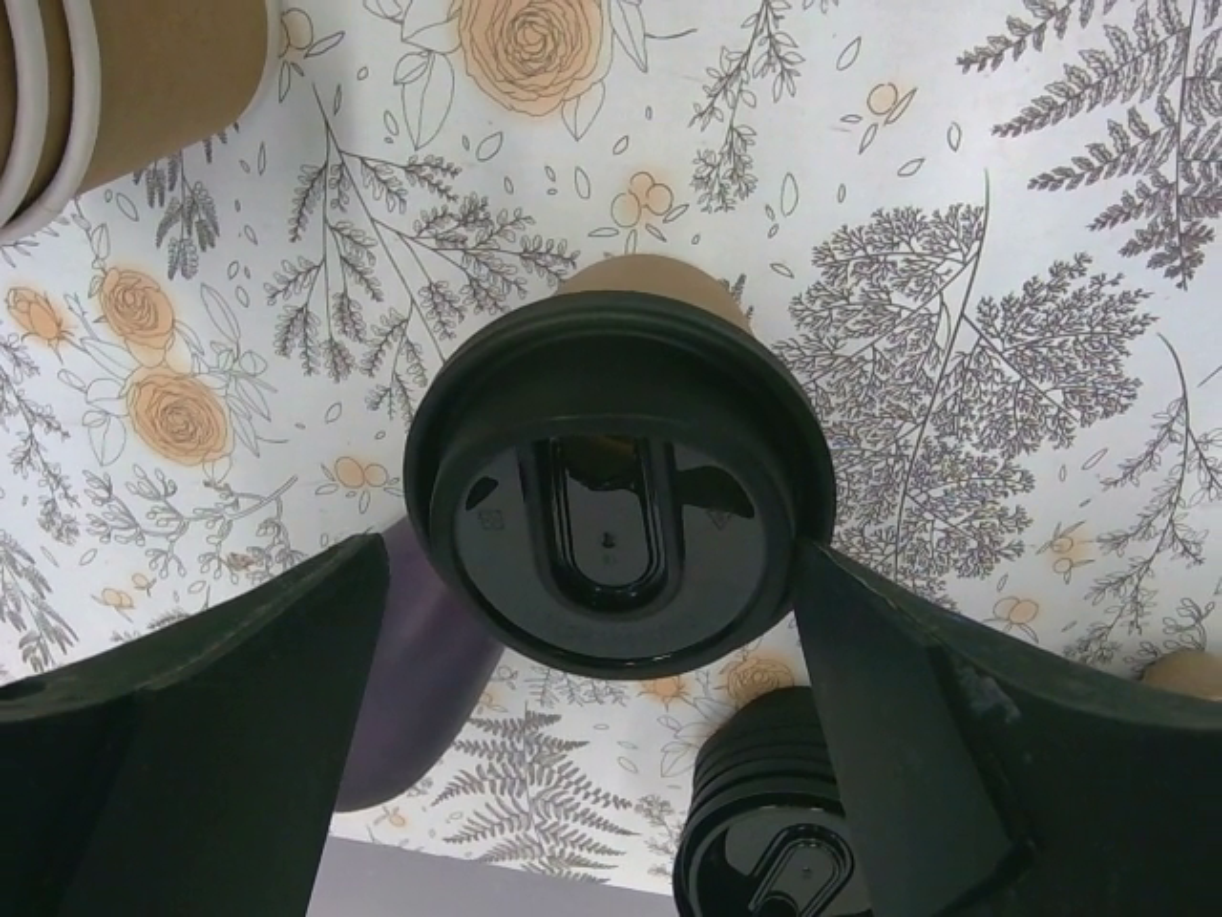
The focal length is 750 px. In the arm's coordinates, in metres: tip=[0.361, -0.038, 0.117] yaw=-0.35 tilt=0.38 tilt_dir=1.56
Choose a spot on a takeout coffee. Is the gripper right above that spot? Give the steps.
Takeout coffee: pixel (621, 488)
Spot straight below the gripper: (590, 550)
Error right in the image ≈ 0.006 m
Error up in the image ≈ 0.015 m
Image right, in the arm's axes = (cos(yaw), sin(yaw)) = (cos(-0.35), sin(-0.35)) = (0.939, -0.343)
Image up, in the arm's axes = (-sin(yaw), cos(yaw)) = (0.343, 0.939)
Move = error right × image right + error up × image up = 0.006 × (0.939, -0.343) + 0.015 × (0.343, 0.939) = (0.011, 0.012) m
Target = tip + move = (0.361, -0.038) + (0.011, 0.012) = (0.372, -0.026) m
Distance to move = √(0.011² + 0.012²) = 0.016 m
Lined up (within 0.02 m)? 0.016 < 0.02, so yes
